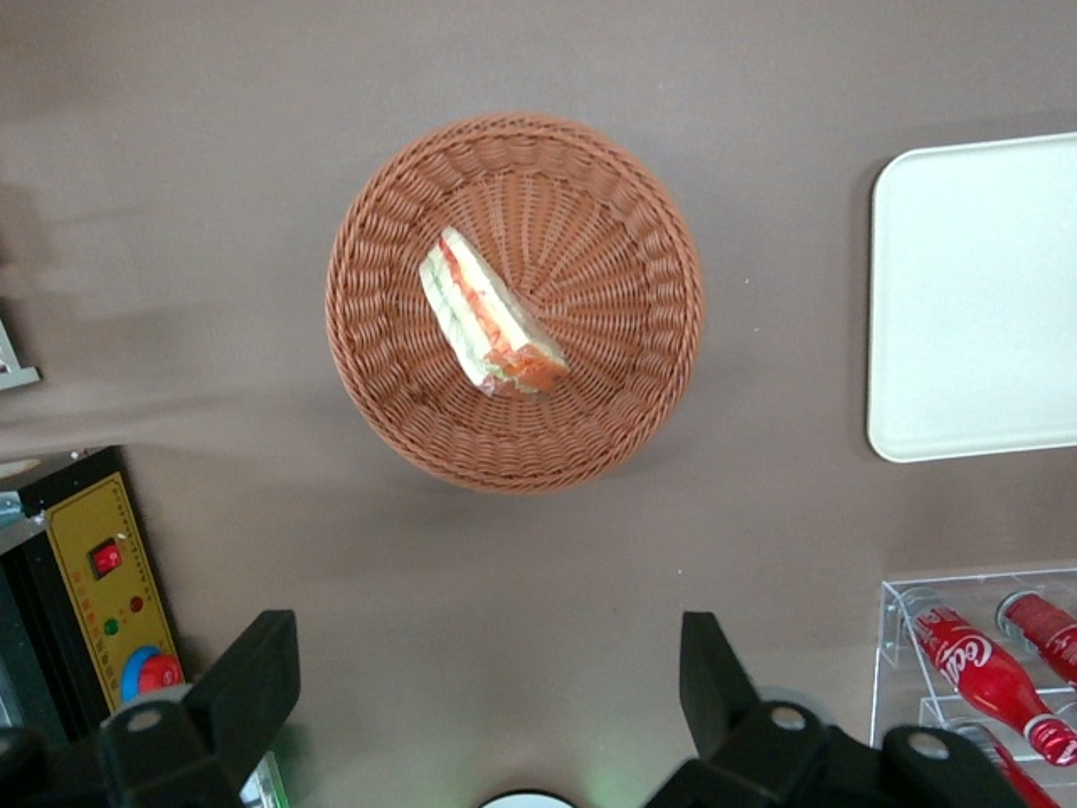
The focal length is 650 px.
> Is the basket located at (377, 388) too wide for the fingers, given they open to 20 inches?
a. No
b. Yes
a
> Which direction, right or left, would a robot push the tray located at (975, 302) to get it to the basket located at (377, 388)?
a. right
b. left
b
